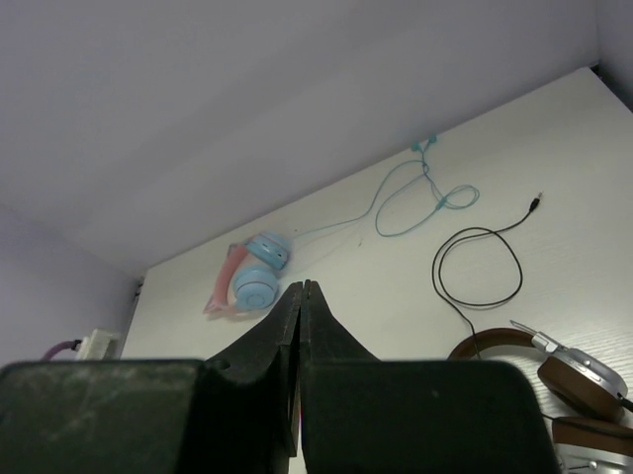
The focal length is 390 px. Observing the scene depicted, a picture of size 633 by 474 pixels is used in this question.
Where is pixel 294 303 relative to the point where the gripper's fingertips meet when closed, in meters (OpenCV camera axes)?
(-0.002, 0.000, -0.033)

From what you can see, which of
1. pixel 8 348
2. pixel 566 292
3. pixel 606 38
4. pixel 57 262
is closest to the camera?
pixel 566 292

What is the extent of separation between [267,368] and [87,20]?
2.429 feet

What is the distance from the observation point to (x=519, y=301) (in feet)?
1.639

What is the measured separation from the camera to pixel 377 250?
26.56 inches

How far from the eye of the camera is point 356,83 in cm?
68.3

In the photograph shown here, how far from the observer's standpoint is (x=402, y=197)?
0.712 metres

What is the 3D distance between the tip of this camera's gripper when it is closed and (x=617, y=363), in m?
0.430

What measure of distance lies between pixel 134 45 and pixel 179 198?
13.30 inches

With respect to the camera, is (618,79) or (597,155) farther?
(618,79)

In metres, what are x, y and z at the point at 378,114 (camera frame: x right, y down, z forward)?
(0.112, -0.235, 0.728)

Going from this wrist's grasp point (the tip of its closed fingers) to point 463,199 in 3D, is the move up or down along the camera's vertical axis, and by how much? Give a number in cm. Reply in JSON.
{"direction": "up", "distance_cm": 8.4}

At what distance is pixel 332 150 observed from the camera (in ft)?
2.586

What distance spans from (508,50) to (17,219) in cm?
108.2

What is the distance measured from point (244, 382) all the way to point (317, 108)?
2.381 feet

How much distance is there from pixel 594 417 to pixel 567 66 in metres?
0.577

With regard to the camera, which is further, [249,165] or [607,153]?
[249,165]

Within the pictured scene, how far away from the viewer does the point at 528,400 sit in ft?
0.103

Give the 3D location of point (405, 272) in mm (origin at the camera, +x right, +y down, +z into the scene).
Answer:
(137, 51, 620)

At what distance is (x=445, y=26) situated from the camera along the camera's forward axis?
2.004 ft

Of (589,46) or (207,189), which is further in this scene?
(207,189)

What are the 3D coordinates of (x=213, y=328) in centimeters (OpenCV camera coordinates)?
(-21.4, 18.0, 79.4)

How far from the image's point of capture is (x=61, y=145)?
0.774 meters

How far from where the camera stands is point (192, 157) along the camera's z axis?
0.800 meters

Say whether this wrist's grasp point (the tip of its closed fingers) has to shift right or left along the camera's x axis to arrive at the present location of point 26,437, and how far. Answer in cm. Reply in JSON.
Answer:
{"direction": "left", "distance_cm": 1.7}

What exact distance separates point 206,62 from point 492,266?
559 millimetres

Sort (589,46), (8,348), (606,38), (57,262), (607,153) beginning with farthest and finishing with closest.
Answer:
1. (57,262)
2. (8,348)
3. (589,46)
4. (606,38)
5. (607,153)
